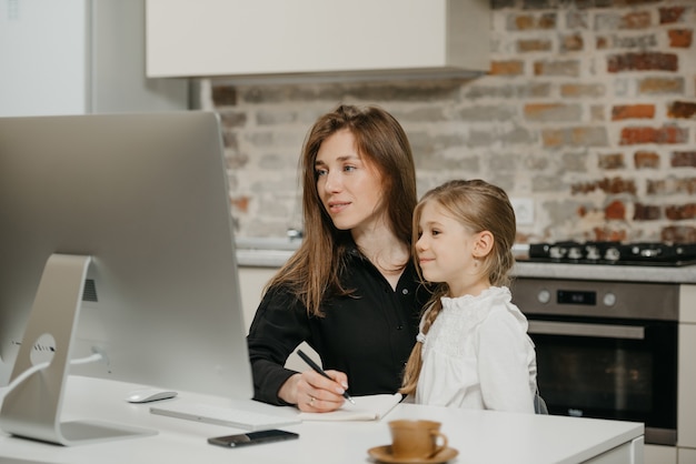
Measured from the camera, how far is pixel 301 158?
2.45m

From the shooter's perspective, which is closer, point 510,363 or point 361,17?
point 510,363

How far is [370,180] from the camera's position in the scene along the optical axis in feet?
7.67

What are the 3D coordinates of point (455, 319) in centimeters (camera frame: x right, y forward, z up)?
(22, 215, -17)

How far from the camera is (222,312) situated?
1590 millimetres

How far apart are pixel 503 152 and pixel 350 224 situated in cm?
178

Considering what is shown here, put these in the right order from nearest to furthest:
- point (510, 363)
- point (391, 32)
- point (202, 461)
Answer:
1. point (202, 461)
2. point (510, 363)
3. point (391, 32)

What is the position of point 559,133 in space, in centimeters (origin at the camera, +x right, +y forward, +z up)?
(76, 386, 35)

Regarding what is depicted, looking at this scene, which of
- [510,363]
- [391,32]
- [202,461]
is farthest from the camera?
[391,32]

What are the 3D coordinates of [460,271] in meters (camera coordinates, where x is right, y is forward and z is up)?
(0.23, 2.19, -0.08)

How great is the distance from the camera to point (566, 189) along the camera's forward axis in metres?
3.86

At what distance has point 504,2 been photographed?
12.9 ft

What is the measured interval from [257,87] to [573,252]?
156 cm

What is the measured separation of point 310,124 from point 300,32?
48 centimetres

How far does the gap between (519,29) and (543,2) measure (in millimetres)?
126

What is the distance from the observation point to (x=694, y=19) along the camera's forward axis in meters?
3.69

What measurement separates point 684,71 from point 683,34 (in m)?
0.13

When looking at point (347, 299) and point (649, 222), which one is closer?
point (347, 299)

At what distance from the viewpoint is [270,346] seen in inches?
89.9

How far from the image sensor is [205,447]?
1608 mm

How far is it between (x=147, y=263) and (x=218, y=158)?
0.24 meters

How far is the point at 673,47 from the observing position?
3715 millimetres

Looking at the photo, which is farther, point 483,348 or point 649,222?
point 649,222
